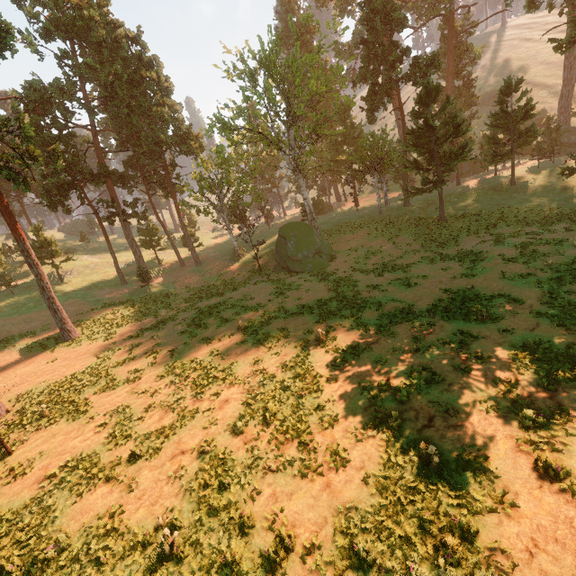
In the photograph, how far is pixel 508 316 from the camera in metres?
15.6

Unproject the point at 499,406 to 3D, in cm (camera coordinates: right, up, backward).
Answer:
(760, -426, -1038)

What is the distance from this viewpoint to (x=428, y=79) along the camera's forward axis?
2761 cm

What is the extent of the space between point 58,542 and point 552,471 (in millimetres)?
14968

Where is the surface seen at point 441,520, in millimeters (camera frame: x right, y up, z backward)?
(3996, -6059, -7500)

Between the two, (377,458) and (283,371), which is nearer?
(377,458)

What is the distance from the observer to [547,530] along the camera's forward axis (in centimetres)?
671

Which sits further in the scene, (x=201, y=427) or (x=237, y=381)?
(x=237, y=381)

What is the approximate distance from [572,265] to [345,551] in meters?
22.2

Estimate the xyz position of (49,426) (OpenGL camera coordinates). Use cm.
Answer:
(-1262, -733, -1527)

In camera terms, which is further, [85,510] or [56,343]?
[56,343]

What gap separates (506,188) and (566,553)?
1554 inches

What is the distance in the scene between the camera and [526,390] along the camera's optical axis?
1077 cm

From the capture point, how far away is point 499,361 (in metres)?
12.6

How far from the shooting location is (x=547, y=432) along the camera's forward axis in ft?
29.5

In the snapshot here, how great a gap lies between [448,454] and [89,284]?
47649 mm

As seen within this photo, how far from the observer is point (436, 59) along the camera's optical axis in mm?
29797

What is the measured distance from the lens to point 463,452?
905cm

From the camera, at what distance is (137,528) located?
30.0ft

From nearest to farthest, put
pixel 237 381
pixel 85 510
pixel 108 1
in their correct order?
pixel 85 510, pixel 237 381, pixel 108 1

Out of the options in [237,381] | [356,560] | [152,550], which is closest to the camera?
[356,560]

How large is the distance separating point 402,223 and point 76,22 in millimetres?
42402

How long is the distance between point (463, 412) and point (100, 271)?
5296 centimetres
